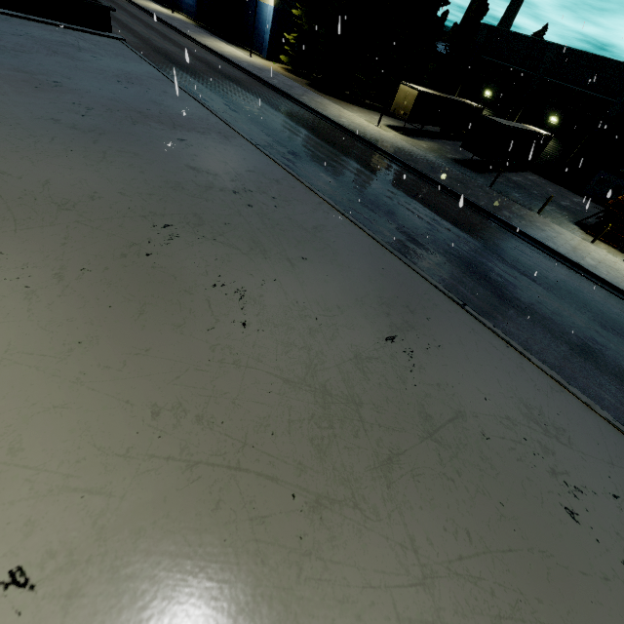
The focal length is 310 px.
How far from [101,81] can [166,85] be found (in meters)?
0.78

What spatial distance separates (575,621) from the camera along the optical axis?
0.92m

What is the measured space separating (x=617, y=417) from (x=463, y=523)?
11.0 m

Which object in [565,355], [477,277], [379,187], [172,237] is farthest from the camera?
[379,187]

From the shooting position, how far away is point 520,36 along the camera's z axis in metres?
32.4

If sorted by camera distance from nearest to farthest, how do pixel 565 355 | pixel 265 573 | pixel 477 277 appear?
pixel 265 573 < pixel 565 355 < pixel 477 277

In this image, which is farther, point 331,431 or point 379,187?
point 379,187

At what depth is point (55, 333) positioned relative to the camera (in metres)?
1.12

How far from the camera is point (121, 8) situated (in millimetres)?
38969

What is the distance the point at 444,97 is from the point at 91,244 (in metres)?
37.0

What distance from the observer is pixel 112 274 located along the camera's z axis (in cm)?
139

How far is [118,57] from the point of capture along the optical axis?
13.6 feet

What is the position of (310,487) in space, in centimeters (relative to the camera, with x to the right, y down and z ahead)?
(0, 55, 99)

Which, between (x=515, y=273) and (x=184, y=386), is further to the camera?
(x=515, y=273)

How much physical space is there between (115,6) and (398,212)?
49815 millimetres

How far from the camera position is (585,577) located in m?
1.02

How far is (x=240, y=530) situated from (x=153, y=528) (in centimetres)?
22

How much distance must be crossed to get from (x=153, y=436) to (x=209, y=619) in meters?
0.48

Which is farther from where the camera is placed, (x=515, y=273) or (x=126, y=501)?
(x=515, y=273)

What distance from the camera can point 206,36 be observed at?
39.9 metres

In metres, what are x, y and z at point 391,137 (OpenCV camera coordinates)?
(6.63, -14.53, 26.05)

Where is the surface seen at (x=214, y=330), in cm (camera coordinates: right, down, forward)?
(-42, 8, 133)

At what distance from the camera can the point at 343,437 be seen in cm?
114
